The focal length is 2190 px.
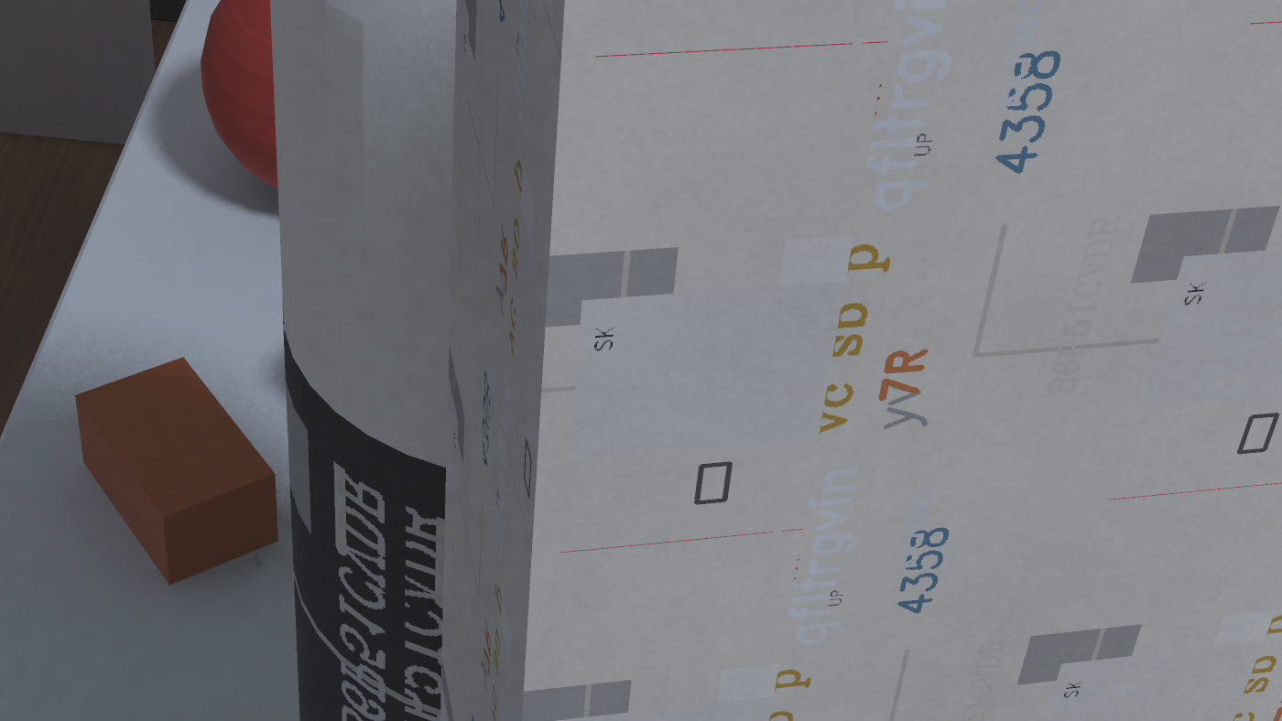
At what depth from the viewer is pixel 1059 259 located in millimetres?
200

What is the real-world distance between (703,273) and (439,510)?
16.8cm

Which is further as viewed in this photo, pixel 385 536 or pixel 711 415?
pixel 385 536

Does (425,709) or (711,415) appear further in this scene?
(425,709)

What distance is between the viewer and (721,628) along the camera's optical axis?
224 millimetres

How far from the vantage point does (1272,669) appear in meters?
0.249

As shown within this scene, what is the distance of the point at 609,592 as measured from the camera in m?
0.217

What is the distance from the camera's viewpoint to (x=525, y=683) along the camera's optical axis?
0.224m

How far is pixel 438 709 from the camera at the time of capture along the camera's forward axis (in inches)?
15.17

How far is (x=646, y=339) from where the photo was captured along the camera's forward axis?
7.73 inches

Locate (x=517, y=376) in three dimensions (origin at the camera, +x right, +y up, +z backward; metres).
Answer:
(-0.012, -0.002, -0.211)

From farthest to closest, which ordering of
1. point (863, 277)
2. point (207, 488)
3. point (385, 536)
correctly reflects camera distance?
point (207, 488) → point (385, 536) → point (863, 277)

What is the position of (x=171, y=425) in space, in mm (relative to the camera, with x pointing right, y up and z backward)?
(-116, -16, -541)

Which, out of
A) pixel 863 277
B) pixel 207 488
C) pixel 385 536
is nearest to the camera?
pixel 863 277

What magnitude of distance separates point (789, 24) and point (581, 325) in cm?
3.4

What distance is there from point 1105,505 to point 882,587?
24mm

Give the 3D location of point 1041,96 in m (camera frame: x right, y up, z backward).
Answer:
(0.034, 0.023, -0.187)

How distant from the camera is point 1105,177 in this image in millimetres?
195

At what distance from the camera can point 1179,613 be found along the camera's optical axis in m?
0.238

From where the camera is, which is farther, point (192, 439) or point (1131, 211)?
point (192, 439)

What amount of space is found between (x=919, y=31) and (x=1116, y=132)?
2.3cm

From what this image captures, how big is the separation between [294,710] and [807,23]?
35.8cm

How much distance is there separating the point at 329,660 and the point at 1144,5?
252mm
